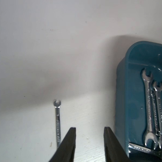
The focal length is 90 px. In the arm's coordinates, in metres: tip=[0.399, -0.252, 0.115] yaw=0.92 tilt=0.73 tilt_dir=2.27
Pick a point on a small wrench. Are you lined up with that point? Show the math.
Small wrench: at (58, 122)
Spot straight below the gripper: (81, 116)
Gap right in the picture ≈ -0.047 m
Gap up in the picture ≈ -0.008 m
Picture right, in the arm's axes = (cos(yaw), sin(yaw)) = (cos(0.92), sin(0.92)) = (0.606, 0.796)
Picture up, in the arm's axes = (-sin(yaw), cos(yaw)) = (-0.796, 0.606)
Move = gap right × picture right + gap up × picture up = -0.047 × (0.606, 0.796) + (-0.008) × (-0.796, 0.606) = (-0.022, -0.042) m
New position = tip + move = (0.399, -0.252) + (-0.022, -0.042) = (0.377, -0.294) m
Length of the move = √((-0.022)² + (-0.042)²) = 0.047 m
Lined up (within 0.02 m)? 0.047 ≥ 0.02, so no
